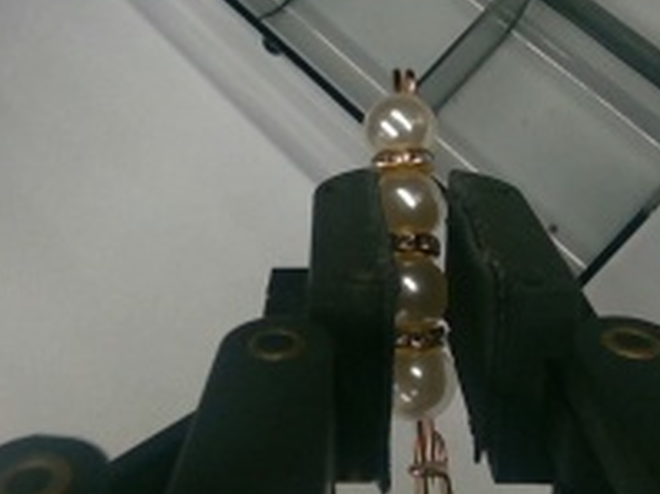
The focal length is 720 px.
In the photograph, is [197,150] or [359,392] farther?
[197,150]

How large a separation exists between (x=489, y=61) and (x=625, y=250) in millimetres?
63

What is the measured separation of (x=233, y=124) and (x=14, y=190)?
0.255ft

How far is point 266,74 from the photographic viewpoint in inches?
8.58

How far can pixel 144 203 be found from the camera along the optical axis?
22.3 cm

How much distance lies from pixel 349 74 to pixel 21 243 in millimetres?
118

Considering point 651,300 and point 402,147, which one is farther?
point 651,300

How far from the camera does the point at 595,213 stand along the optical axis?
0.186m

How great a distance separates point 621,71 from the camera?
7.30 inches

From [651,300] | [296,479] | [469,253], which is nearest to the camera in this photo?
[296,479]

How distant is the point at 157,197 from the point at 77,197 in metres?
0.028

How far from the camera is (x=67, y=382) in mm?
221

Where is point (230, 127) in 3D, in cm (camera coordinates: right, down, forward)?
(-3.0, -3.7, 21.9)

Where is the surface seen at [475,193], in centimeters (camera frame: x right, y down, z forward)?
(1.9, -0.7, 9.1)

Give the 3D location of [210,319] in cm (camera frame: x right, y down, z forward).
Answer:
(-3.4, 2.1, 21.2)

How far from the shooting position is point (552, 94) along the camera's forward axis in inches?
7.56

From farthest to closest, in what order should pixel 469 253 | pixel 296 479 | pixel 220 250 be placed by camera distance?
pixel 220 250 → pixel 469 253 → pixel 296 479

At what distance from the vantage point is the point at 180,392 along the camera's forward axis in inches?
8.31

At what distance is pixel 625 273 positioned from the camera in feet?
0.600

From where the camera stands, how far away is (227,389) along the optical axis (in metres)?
0.065

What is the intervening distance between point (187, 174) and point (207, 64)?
3.5 cm

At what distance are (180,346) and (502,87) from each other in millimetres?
118

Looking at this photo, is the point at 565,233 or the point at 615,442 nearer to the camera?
the point at 615,442
